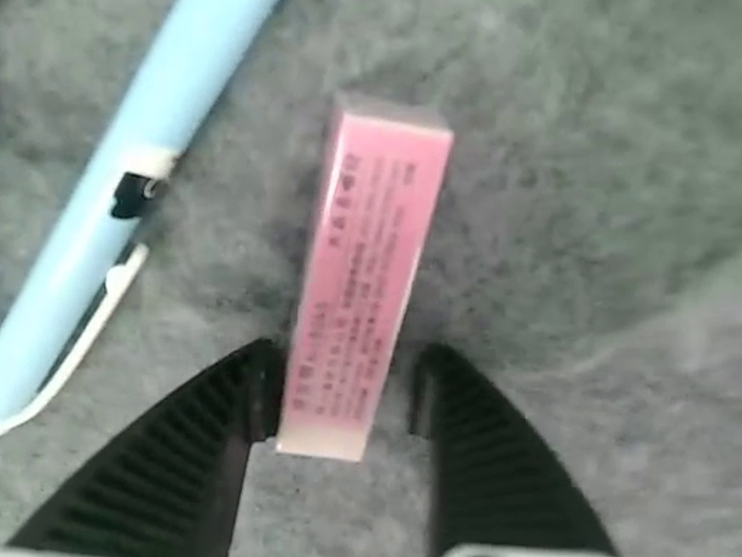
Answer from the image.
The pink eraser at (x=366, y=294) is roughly 1.7 cm across.
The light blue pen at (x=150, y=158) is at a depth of 9.4 cm.
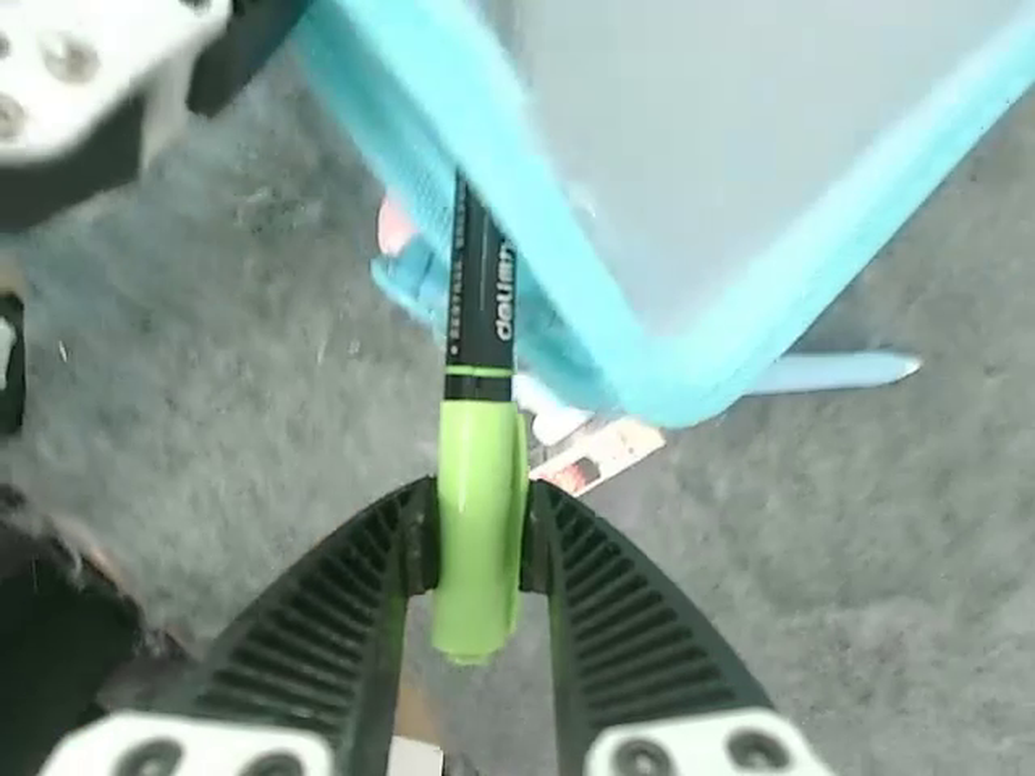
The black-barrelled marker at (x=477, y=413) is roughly 1.6 cm across.
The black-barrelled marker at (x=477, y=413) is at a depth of 12.9 cm.
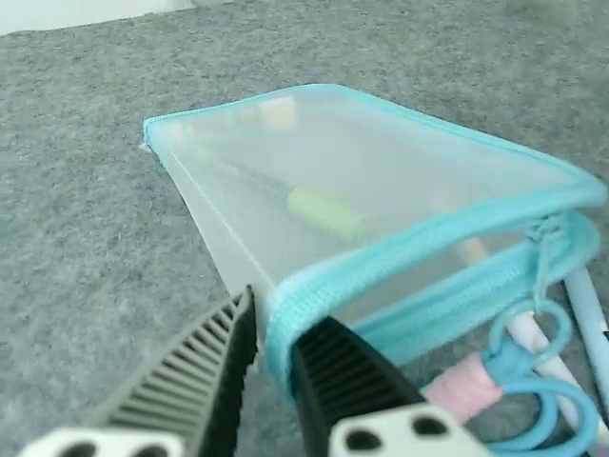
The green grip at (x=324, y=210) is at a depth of 19.7 cm.
